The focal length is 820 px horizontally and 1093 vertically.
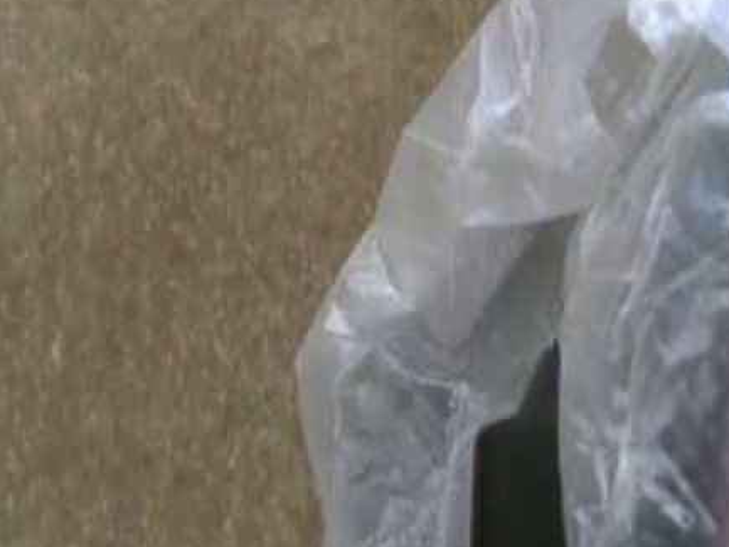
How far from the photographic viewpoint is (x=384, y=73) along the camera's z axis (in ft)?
1.410

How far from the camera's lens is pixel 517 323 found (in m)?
0.132

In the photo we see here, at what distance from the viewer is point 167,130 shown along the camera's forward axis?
0.384 metres

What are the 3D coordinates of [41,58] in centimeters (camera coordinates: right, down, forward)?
(-13.1, -6.5, 37.9)

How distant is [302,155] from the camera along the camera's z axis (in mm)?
400

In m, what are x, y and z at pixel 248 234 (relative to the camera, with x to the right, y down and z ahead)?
(-0.049, -0.012, 0.378)

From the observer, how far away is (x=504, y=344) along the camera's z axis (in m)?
0.133

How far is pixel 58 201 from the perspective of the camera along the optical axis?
359 millimetres

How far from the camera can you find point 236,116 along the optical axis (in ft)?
1.303

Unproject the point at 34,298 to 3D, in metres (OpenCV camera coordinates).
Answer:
(-0.124, 0.009, 0.344)

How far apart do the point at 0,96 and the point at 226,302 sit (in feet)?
0.348

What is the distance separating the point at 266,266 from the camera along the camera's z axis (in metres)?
0.375

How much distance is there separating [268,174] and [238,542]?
0.420ft

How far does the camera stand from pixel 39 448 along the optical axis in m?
0.325
